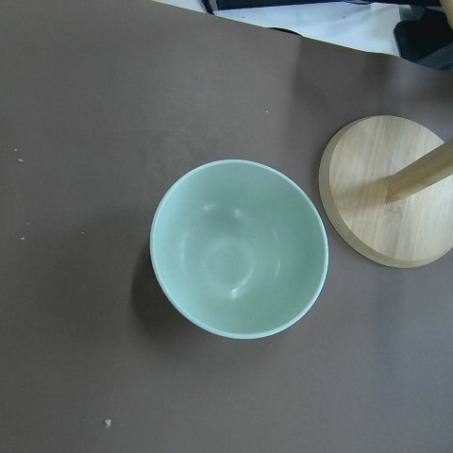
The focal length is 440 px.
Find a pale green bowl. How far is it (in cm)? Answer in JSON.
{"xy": [238, 243], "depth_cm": 36.6}
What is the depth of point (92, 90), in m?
0.396
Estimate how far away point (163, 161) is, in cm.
38.9
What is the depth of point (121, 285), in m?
0.354
